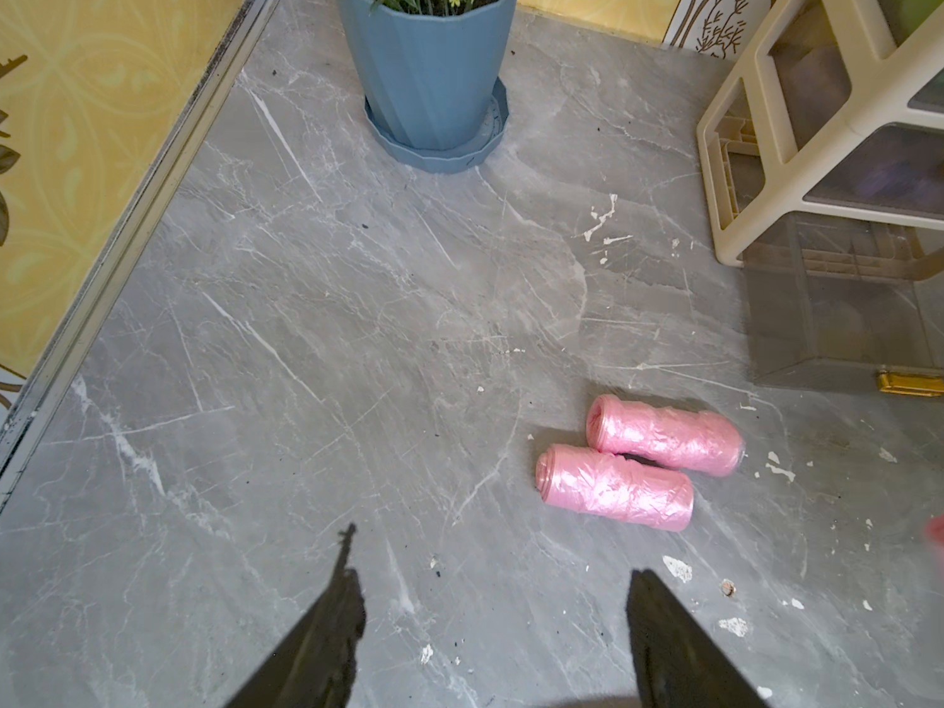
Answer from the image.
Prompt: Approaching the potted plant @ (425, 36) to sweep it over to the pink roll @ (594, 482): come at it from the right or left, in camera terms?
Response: left

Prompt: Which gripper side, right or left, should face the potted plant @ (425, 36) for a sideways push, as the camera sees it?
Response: left

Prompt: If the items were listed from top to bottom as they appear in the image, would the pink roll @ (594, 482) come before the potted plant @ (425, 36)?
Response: no

